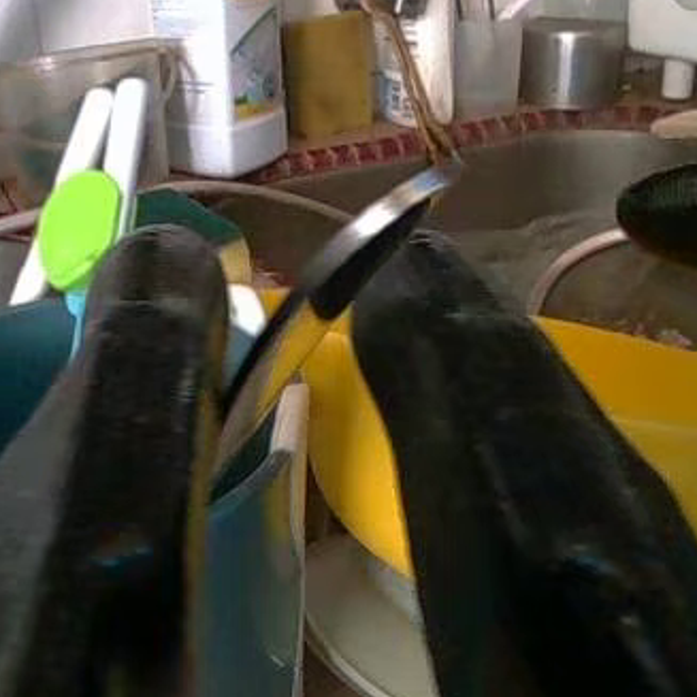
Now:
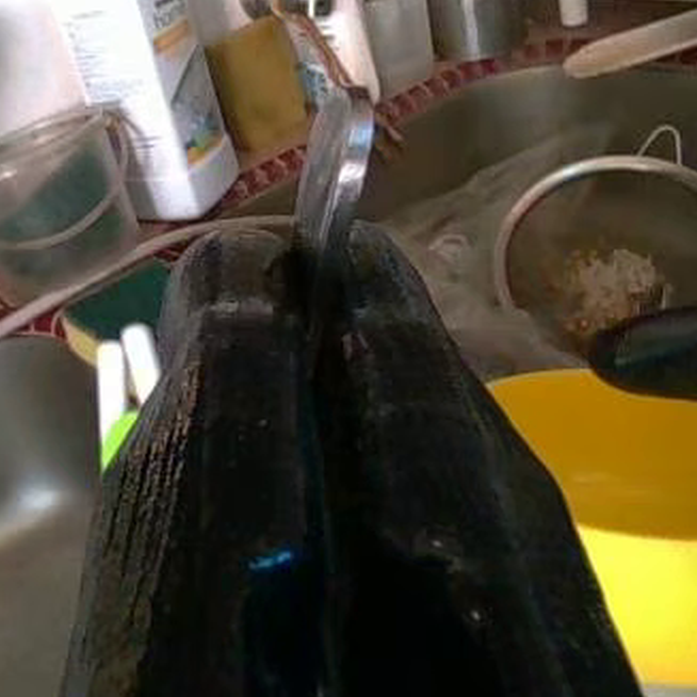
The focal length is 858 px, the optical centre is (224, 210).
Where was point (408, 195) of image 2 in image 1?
[457, 223]
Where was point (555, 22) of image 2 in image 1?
[654, 91]
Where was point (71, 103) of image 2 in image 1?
[135, 34]
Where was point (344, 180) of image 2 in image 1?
moved
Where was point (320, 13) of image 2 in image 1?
[408, 14]
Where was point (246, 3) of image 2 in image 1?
out of view
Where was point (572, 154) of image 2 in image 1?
hidden
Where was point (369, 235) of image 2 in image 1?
on the gripper
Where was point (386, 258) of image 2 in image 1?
on the gripper
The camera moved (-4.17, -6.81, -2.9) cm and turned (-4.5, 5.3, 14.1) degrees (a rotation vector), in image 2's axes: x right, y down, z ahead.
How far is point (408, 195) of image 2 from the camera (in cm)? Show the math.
Match in image 1: (457, 223)
Lens distortion: small
With the camera's turn undone = (457, 223) rotated by (4.5, -5.3, -14.1) degrees = (363, 110)
Shift in y = 110 - 195 = -85 px
Pixels from centre = 110 - 210 = -100 px
Depth = (focal length · move down - pixels from centre · move ahead) / shift = (858 · (-6.81) - (-100) · (-2.9)) / (-85) = (-5842.98 - 290) / (-85) = -6132.98 / (-85) = 72.2 cm
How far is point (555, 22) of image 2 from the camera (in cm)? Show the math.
Match in image 1: (654, 91)
Lens distortion: small
With the camera's turn undone = (654, 91) rotated by (4.5, -5.3, -14.1) degrees = (518, -62)
Shift in y = -62 - 22 = -84 px
Pixels from centre = -62 - 210 = -272 px
Depth = (focal length · move down - pixels from centre · move ahead) / shift = (858 · (-6.81) - (-272) · (-2.9)) / (-84) = (-5842.98 - 788.8) / (-84) = -6631.78 / (-84) = 78.9 cm
